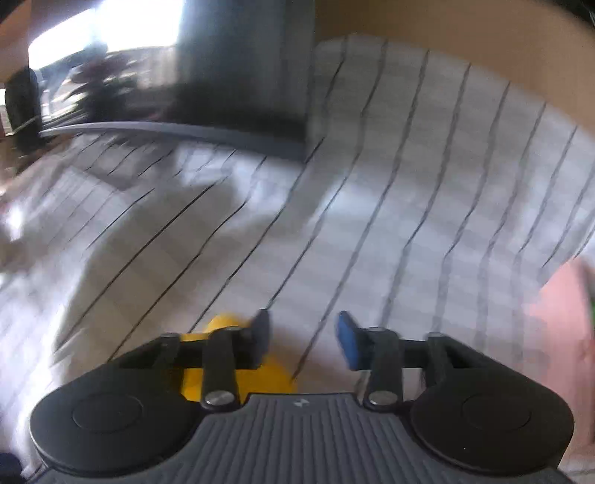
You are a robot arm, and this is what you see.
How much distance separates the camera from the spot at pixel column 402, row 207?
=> 261 millimeters
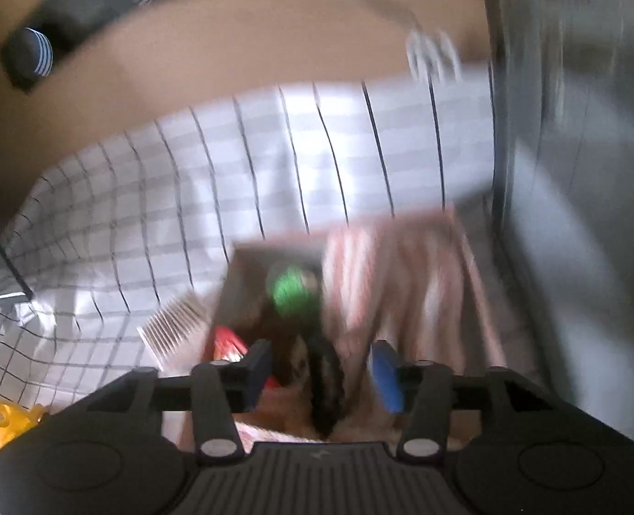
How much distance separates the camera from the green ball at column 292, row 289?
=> 244 millimeters
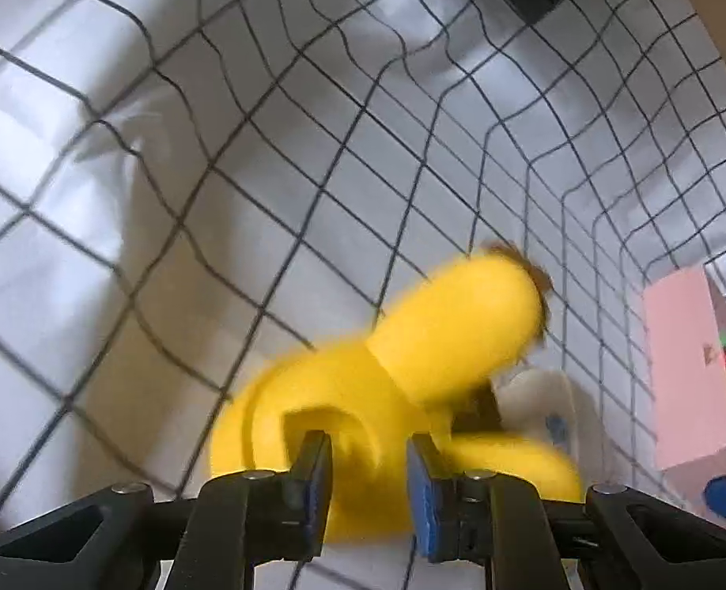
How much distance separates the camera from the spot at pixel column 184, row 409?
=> 178 millimeters
